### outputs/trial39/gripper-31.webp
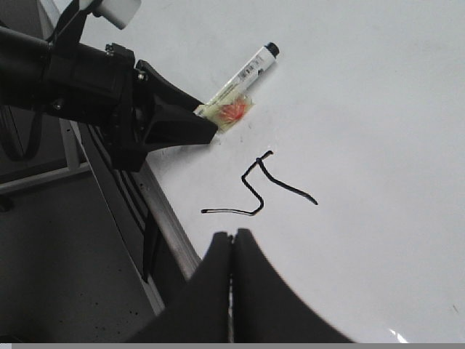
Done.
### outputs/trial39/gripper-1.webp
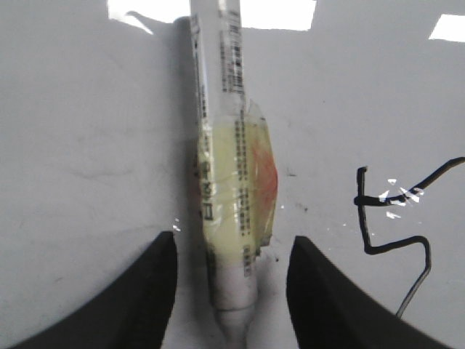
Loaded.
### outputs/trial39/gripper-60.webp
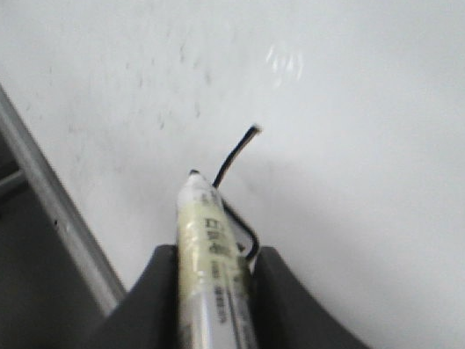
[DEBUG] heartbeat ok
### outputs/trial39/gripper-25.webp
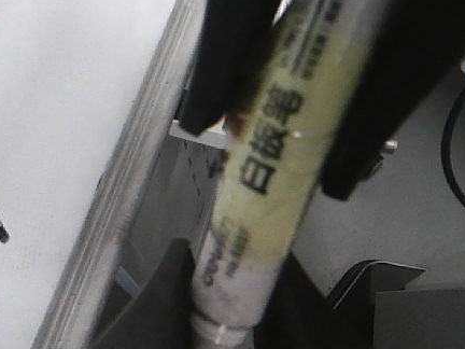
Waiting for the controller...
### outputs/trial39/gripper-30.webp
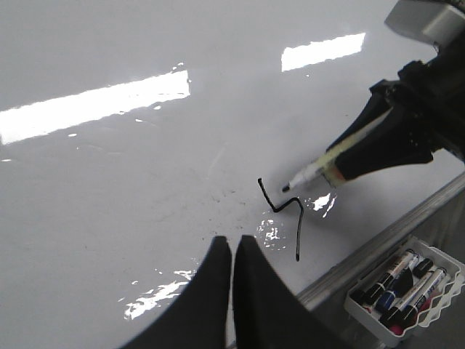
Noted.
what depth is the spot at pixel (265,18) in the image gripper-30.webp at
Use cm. The depth is 40.6 cm.
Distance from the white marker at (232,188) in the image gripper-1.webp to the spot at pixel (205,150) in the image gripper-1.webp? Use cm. It's about 1.3 cm.
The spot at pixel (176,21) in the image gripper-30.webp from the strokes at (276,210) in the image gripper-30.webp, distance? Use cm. approx 20.3 cm
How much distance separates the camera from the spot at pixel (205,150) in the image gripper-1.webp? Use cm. I'd estimate 10.0 cm.
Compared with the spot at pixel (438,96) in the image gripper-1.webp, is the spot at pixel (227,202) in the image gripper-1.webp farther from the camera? no
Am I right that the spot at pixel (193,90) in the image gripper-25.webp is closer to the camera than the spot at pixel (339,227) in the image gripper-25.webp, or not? yes
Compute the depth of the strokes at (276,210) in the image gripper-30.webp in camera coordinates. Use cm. Estimated at 33.3 cm.
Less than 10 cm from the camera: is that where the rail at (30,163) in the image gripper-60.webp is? no
